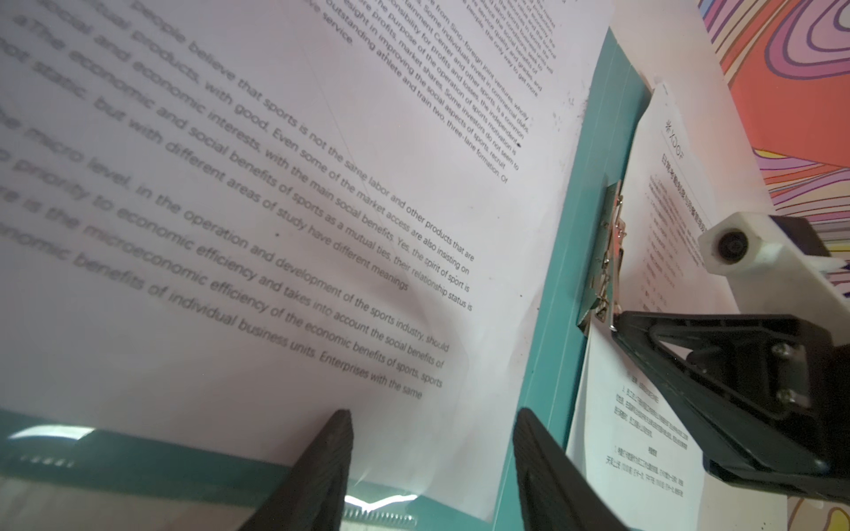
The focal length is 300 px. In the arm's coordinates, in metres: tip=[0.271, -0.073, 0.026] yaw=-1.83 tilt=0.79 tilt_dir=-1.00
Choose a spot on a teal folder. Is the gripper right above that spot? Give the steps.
Teal folder: pixel (110, 461)
Going straight down, the gripper lands at: (399, 414)
Gap right in the picture ≈ -0.074 m
Gap up in the picture ≈ 0.006 m, after correcting for the viewing angle (in raw pixels, the point is below the landing spot)
Picture right, in the arm's axes = (cos(yaw), sin(yaw)) = (cos(-1.83), sin(-1.83)) = (-0.256, -0.967)
Picture up, in the arm's axes = (-sin(yaw), cos(yaw)) = (0.967, -0.256)
Move = gap right × picture right + gap up × picture up = -0.074 × (-0.256, -0.967) + 0.006 × (0.967, -0.256) = (0.025, 0.070) m
New position = tip + move = (0.271, -0.073) + (0.025, 0.070) = (0.296, -0.003) m
Distance to move = √(0.025² + 0.070²) = 0.074 m
Lined up (within 0.02 m)? 0.074 ≥ 0.02, so no
